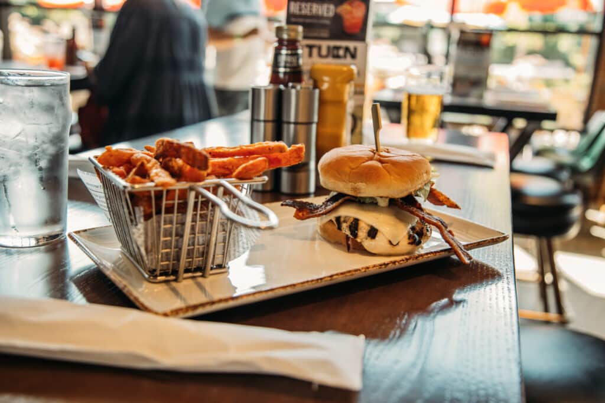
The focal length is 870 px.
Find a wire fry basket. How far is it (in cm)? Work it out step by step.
Location: (178, 224)
Edge pixels: (111, 220), (276, 226)
Apparent size = √((276 - 111)² + (226 - 220)²) = 165 px
Real size ≈ 12.6 cm
Depth = focal length × real size / apparent size = 870 × 12.6 / 165 = 66.4 cm
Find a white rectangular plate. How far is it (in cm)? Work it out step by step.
Location: (266, 266)
Edge pixels: (111, 278), (507, 236)
Apparent size = √((507 - 111)² + (278 - 236)²) = 398 px
Real size ≈ 32.5 cm
Depth = focal length × real size / apparent size = 870 × 32.5 / 398 = 71.0 cm
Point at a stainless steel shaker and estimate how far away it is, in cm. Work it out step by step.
Location: (300, 134)
Edge pixels: (299, 193), (300, 85)
Apparent size = √((300 - 299)² + (193 - 85)²) = 108 px
Real size ≈ 12.0 cm
Depth = focal length × real size / apparent size = 870 × 12.0 / 108 = 96.7 cm
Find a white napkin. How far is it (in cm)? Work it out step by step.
Location: (431, 148)
Edge pixels: (363, 133), (494, 161)
Apparent size = √((494 - 363)² + (161 - 133)²) = 134 px
Real size ≈ 19.5 cm
Depth = focal length × real size / apparent size = 870 × 19.5 / 134 = 126.6 cm
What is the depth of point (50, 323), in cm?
58.6
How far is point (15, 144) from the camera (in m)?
0.74
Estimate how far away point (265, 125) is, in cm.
98.6
